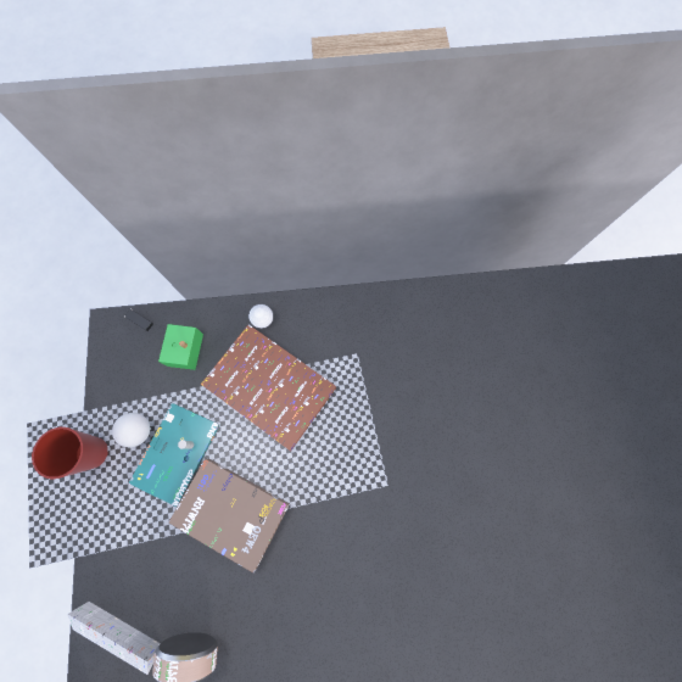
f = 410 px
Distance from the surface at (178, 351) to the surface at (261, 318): 152 millimetres
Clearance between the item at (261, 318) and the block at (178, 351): 92 millimetres
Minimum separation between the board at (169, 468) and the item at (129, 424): 8 millimetres
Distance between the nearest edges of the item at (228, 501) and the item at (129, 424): 105 millimetres
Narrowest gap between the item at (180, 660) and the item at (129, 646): 8 millimetres
